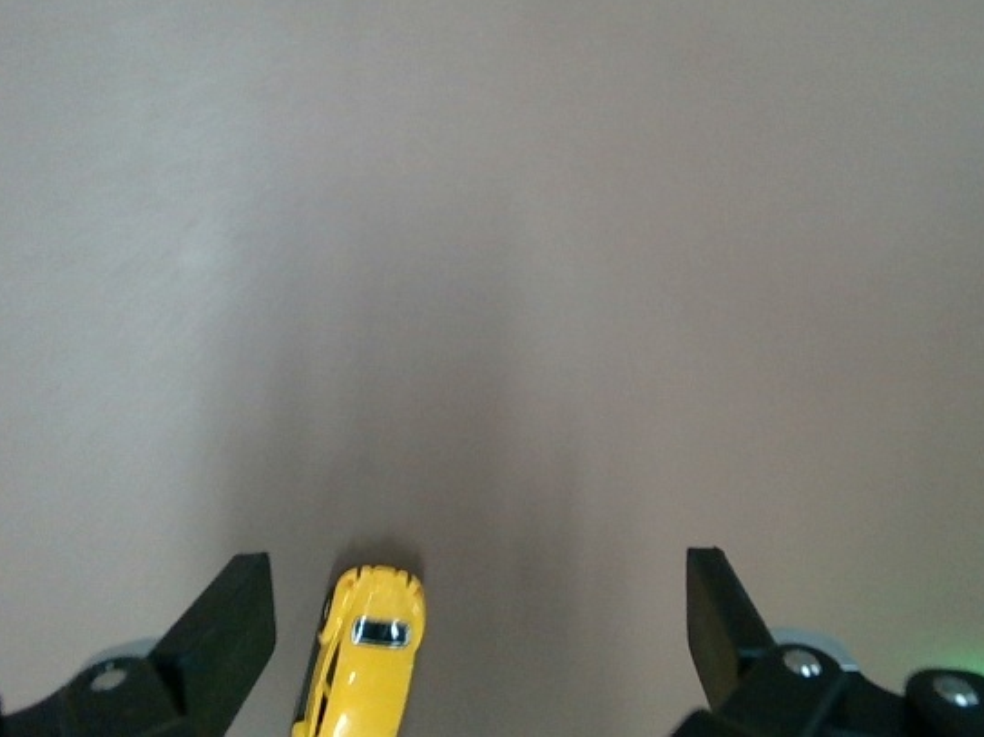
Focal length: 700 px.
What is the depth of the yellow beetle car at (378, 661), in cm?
32.5
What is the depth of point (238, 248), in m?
0.330
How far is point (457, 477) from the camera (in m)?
0.364
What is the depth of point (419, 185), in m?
0.360
